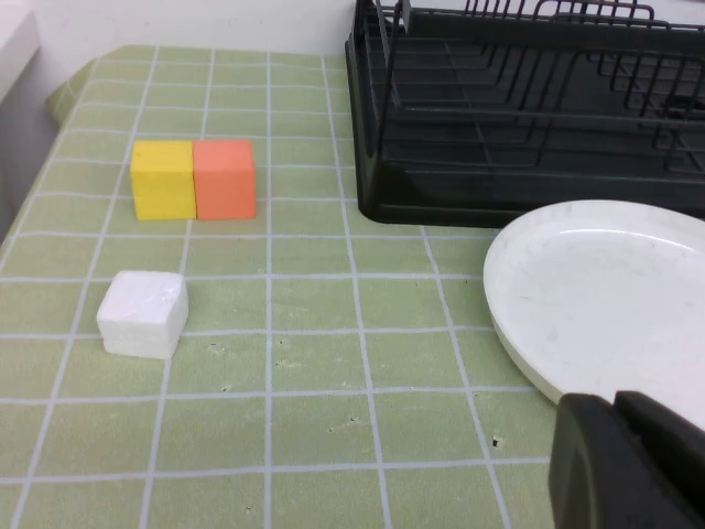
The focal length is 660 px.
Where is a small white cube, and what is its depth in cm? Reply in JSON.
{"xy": [143, 313], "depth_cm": 31.9}
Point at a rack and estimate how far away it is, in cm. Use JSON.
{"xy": [610, 107], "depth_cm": 52.9}
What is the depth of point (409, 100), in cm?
51.5
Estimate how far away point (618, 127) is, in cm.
49.7
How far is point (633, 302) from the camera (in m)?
0.39
